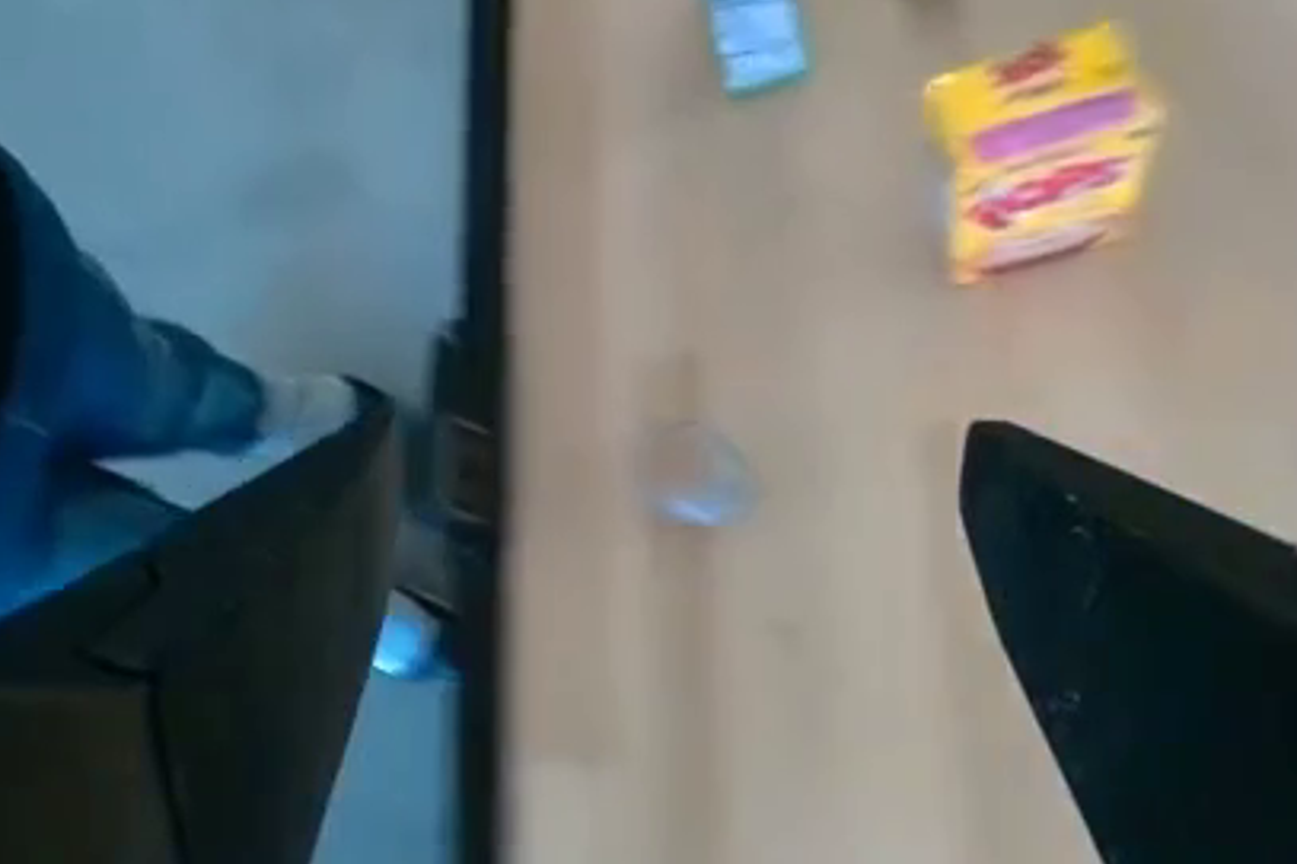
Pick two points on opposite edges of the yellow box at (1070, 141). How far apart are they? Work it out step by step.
True span ≈ 7.1 cm
Opposite edges: (951, 177), (1162, 115)
Span in the image = √((1162 - 951)² + (177 - 115)²) = 220 px
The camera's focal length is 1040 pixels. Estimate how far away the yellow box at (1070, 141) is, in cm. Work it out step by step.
Depth = focal length · true span / span in the image = 1040 · 7.1 / 220 = 33.6 cm
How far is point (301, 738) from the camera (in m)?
0.080
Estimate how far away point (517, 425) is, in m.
0.511
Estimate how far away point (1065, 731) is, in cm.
8.7
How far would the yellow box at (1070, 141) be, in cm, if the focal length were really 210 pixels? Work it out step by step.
Depth = focal length · true span / span in the image = 210 · 7.1 / 220 = 6.8 cm
